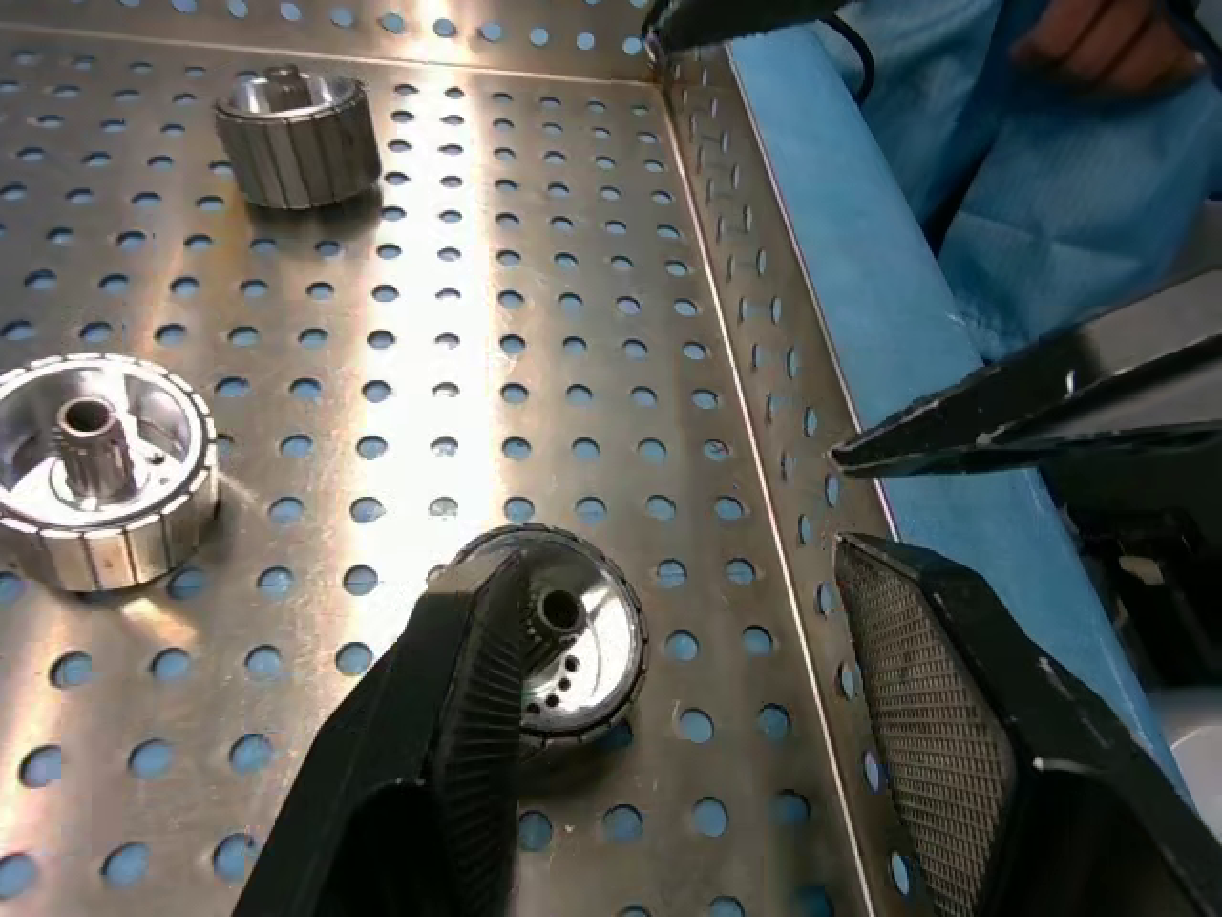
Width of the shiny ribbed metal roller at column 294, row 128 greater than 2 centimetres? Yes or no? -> yes
